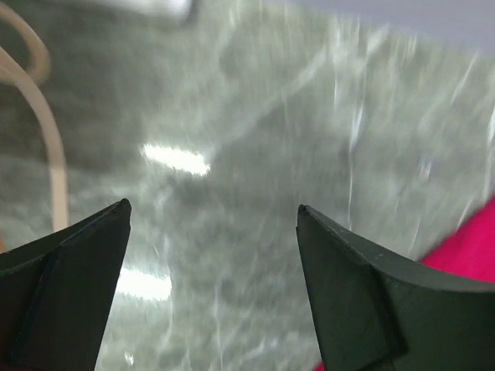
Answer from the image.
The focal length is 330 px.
What forward distance along the approach axis separates the fingertips from the red cloth at (x=466, y=254) in cm? Answer in JSON.

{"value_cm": 2.4}

The red cloth at (x=466, y=254) is on the left or the right of the end effector? Answer in JSON.

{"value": "right"}

